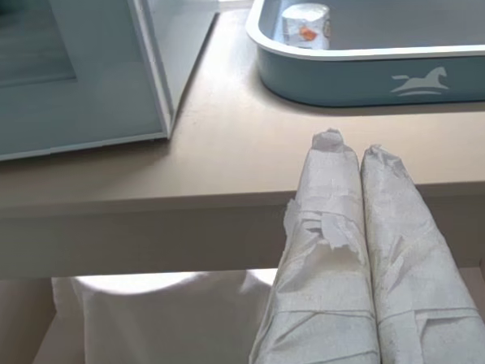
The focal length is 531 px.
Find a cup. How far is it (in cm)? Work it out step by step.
Location: (306, 25)
Edge pixels: (282, 26), (328, 26)
Span in pixels = 328 − 282 = 46 px
Physical span ≈ 5.0 cm
Depth = focal length × physical span ÷ span in pixels = 531 × 5.0 ÷ 46 = 57.7 cm
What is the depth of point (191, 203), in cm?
45.0
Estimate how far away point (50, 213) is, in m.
0.45
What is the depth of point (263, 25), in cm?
59.5
